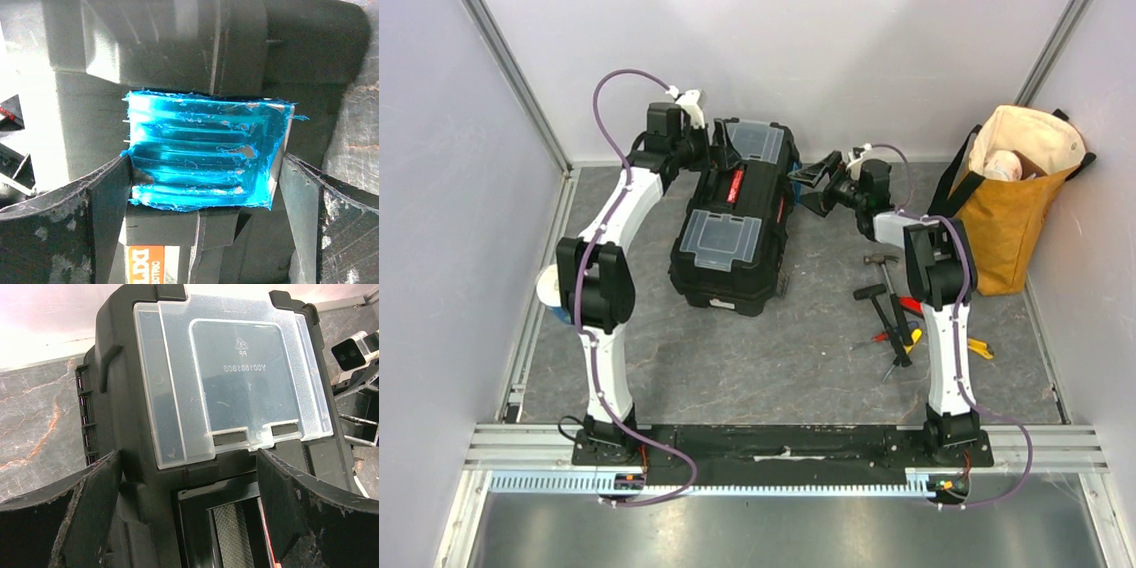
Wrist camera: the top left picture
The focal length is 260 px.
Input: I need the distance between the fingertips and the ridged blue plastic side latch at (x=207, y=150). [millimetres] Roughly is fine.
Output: Approximately 18 millimetres.
